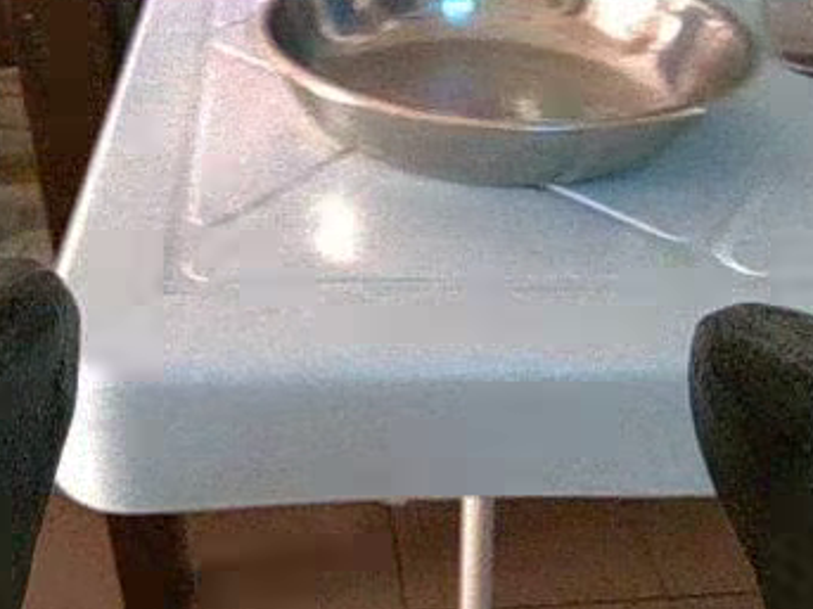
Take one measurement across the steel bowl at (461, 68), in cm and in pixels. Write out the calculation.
Physical span ≈ 14.0 cm
Opposite edges: (280, 68), (750, 68)
Apparent span = 750 − 280 = 470 px
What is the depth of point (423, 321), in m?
0.223
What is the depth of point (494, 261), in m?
0.246
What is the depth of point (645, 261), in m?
0.247
